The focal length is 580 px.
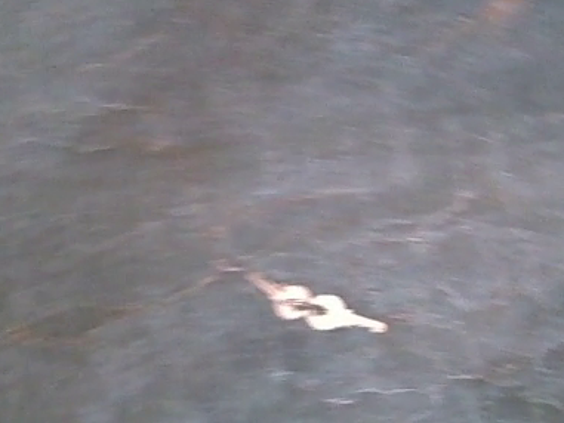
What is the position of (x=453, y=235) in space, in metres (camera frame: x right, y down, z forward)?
(0.063, 0.009, 0.207)

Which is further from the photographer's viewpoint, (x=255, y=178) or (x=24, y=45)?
(x=24, y=45)

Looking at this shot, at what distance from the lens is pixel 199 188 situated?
262 mm

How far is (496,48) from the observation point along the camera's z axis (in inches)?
8.35

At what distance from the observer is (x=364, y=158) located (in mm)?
228

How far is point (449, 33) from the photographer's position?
22.1 centimetres

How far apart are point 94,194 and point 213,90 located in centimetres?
8.0

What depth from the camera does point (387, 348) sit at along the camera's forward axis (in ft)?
0.694

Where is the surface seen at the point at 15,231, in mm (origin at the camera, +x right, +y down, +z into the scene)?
(-139, 11, 310)

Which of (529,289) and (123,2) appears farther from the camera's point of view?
(123,2)

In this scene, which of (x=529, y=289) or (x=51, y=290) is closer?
(x=529, y=289)

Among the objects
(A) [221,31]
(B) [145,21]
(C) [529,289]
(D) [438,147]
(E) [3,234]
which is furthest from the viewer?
(E) [3,234]

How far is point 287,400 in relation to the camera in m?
0.226

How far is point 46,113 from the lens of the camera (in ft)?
1.026

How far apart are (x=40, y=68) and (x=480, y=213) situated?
242 millimetres

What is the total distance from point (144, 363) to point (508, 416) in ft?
0.514

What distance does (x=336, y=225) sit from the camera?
22.9 cm

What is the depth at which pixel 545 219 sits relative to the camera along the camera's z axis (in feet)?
0.637

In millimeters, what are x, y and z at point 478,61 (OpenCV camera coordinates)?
(73, -55, 214)

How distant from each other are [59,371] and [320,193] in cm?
15.7

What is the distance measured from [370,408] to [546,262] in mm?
83

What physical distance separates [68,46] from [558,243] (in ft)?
0.840

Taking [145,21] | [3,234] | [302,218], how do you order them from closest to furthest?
[302,218] → [145,21] → [3,234]
